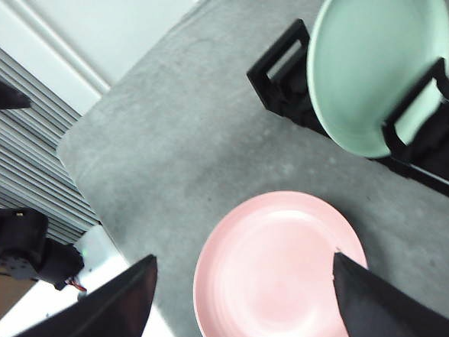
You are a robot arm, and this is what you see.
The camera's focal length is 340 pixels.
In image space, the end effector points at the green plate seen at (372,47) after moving up.
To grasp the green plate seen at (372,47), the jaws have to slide right.
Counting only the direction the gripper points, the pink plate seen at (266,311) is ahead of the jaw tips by 20.0 cm.
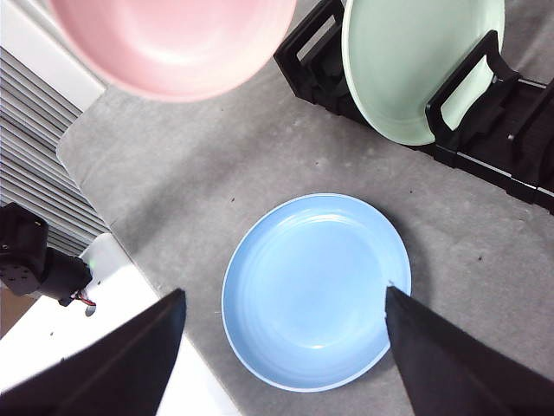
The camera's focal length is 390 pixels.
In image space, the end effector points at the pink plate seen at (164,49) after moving up.
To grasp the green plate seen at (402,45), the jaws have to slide right.
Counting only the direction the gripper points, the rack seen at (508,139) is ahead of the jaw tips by 21.6 cm.
